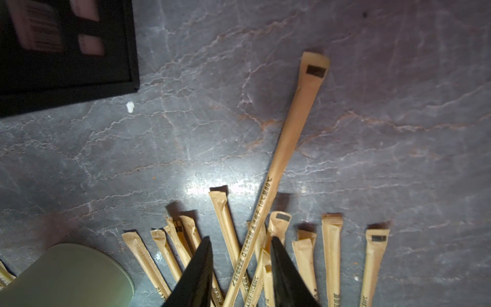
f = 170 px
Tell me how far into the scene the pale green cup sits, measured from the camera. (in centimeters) 16
